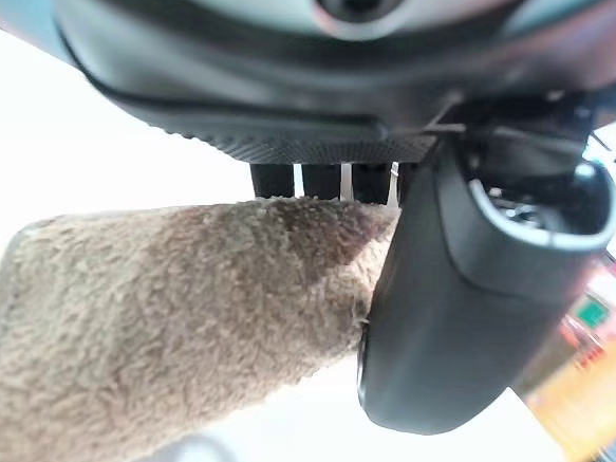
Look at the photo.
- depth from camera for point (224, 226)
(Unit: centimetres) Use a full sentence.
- The range from the camera to point (224, 226) is 9.4 cm.
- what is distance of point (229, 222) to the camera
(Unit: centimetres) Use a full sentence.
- The photo places point (229, 222) at a depth of 9.5 cm.
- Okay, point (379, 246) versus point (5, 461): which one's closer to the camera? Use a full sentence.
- Of point (379, 246) and point (5, 461), the shallower in depth is point (5, 461).
